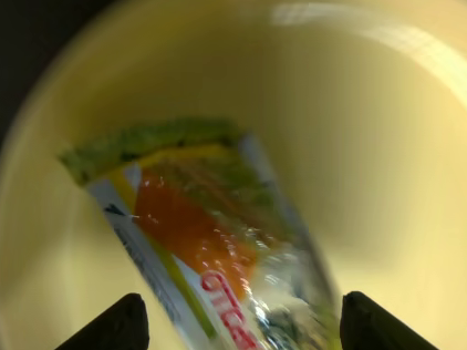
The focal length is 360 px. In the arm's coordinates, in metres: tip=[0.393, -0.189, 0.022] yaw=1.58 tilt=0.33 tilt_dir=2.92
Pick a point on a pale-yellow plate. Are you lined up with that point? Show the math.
Pale-yellow plate: at (406, 89)
Going straight down, the gripper lands at: (234, 292)
Gap right in the picture ~ 0.051 m
Gap up in the picture ~ 0.061 m
Picture right, in the arm's axes = (cos(yaw), sin(yaw)) = (cos(1.58), sin(1.58)) = (-0.009, 1.000)
Picture up, in the arm's axes = (-sin(yaw), cos(yaw)) = (-1.000, -0.009)
Move = gap right * picture right + gap up * picture up = 0.051 * (-0.009, 1.000) + 0.061 * (-1.000, -0.009) = (-0.061, 0.050) m
Target = tip + move = (0.393, -0.189) + (-0.061, 0.050) = (0.332, -0.139) m
Length of the move = sqrt((-0.061)**2 + 0.050**2) = 0.079 m
Lined up (within 0.02 m)? 0.079 >= 0.02, so no
